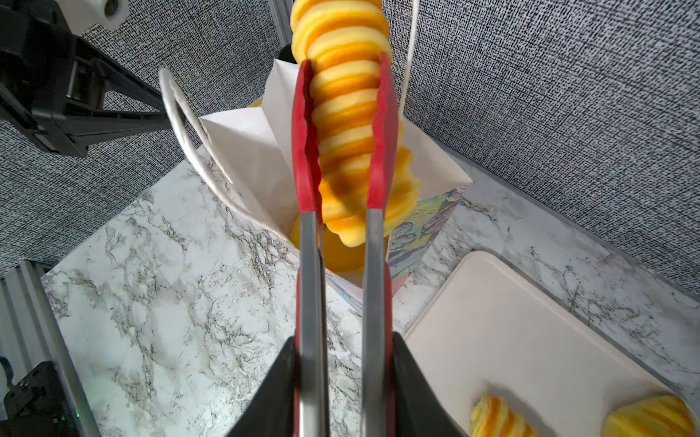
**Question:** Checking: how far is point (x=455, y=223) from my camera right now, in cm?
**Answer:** 43.2 centimetres

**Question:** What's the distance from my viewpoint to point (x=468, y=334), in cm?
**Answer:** 35.8 centimetres

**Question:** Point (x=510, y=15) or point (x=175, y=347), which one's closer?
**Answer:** Point (x=510, y=15)

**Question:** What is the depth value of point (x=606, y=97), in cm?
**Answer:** 29.4 centimetres

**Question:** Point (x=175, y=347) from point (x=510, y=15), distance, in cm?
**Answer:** 66.7 centimetres

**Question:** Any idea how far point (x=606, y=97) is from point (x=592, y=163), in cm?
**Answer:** 9.4 centimetres

